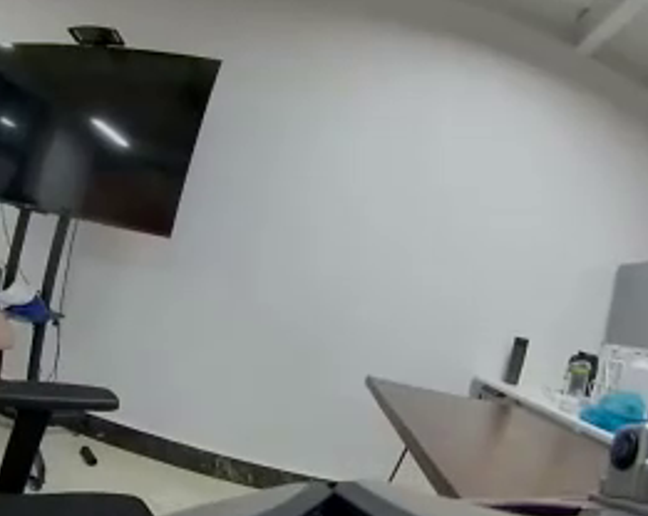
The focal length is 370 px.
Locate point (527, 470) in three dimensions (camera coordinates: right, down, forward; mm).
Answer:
(320, 324, 485)

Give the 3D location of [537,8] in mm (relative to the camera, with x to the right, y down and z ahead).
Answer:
(1188, -1430, 1768)

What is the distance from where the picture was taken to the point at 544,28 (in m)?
1.765

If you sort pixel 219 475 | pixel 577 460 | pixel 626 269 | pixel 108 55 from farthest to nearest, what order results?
pixel 626 269 → pixel 219 475 → pixel 108 55 → pixel 577 460

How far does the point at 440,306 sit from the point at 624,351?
73.8cm

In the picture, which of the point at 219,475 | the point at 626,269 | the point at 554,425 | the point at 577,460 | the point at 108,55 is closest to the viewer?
the point at 577,460

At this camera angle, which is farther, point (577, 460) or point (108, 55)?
point (108, 55)

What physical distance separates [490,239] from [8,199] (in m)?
1.961

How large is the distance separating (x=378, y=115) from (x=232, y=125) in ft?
2.136

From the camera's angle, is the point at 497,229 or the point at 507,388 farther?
the point at 497,229

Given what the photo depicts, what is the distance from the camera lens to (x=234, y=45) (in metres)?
1.659

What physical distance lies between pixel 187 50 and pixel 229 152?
0.594 meters

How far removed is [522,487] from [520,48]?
82.03 inches

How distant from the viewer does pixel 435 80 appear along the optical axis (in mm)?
1681

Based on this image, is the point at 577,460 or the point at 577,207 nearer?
the point at 577,460

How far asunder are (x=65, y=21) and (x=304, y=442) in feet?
8.171

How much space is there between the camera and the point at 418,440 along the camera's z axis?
0.539 metres

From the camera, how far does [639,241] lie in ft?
5.417

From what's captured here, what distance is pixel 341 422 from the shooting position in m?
1.490

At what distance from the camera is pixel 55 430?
1.358 meters

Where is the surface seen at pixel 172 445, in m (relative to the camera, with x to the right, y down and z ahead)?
(-0.659, 0.804, 1.425)

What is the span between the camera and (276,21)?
1.682 meters

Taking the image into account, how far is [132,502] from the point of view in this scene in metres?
0.575
